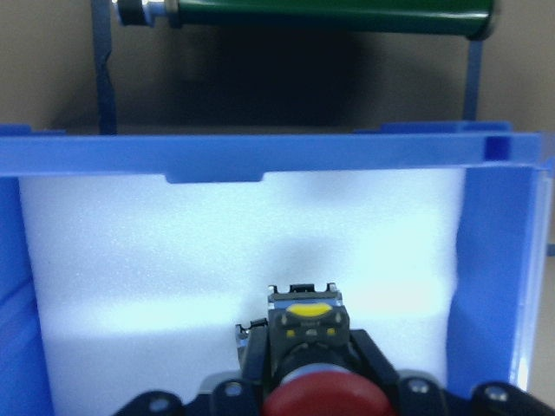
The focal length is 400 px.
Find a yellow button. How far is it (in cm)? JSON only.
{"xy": [301, 309], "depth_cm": 15.0}
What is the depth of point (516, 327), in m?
0.23
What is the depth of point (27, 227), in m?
0.23
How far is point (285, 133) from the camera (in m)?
0.26
